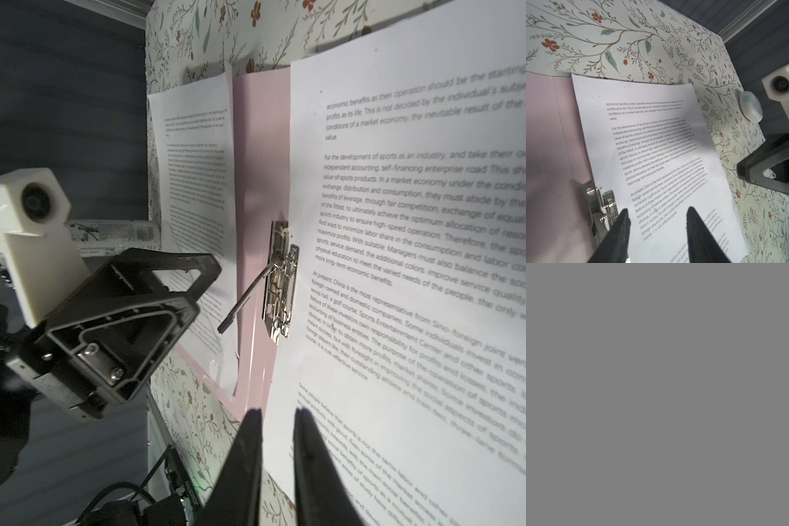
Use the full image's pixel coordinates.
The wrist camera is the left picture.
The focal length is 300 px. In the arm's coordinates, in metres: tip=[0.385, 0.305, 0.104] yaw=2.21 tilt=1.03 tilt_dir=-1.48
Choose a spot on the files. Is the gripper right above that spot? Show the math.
Files: at (464, 273)
Where the gripper would land: (416, 365)
Offset right in the picture ≈ 0.022 m
Offset up in the picture ≈ 0.042 m
Picture right, in the arm's axes = (cos(yaw), sin(yaw)) = (cos(2.21), sin(2.21)) = (-0.597, 0.803)
Picture up, in the arm's axes = (-sin(yaw), cos(yaw)) = (-0.803, -0.597)
Move = offset right * picture right + offset up * picture up = 0.022 * (-0.597, 0.803) + 0.042 * (-0.803, -0.597) = (-0.047, -0.007) m
New position = tip + move = (0.385, 0.305) + (-0.047, -0.007) = (0.338, 0.298) m
Length of the move = sqrt((-0.047)^2 + (-0.007)^2) = 0.048 m
Lined up (within 0.02 m)? 0.048 >= 0.02, so no
